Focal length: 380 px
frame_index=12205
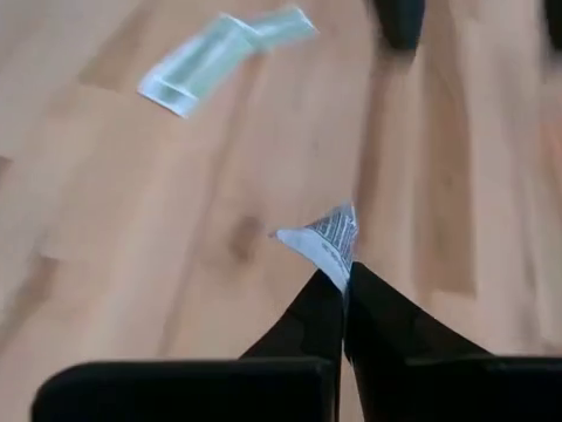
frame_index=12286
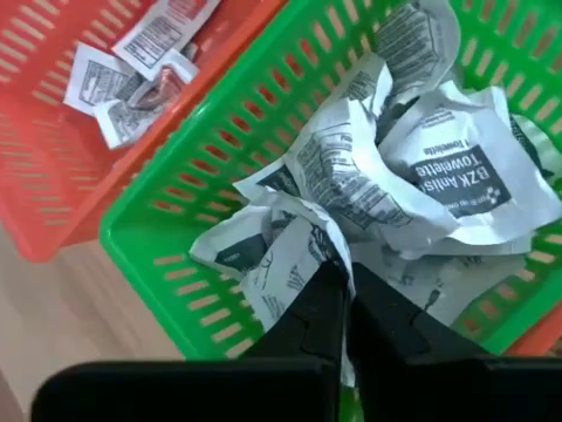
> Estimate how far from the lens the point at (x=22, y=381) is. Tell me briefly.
Estimated at 21.6 cm.
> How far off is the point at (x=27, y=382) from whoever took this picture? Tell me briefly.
It's 21.5 cm away.
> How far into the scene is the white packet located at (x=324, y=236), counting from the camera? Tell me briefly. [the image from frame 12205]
Roughly 10.4 cm from the viewpoint.
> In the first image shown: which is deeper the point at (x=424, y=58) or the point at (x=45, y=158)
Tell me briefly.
The point at (x=424, y=58) lies farther out.
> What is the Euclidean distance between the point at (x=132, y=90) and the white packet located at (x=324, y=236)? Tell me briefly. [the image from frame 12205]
Straight line: 23.5 cm.
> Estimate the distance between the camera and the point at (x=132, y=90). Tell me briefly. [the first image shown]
Depth: 28.3 cm.
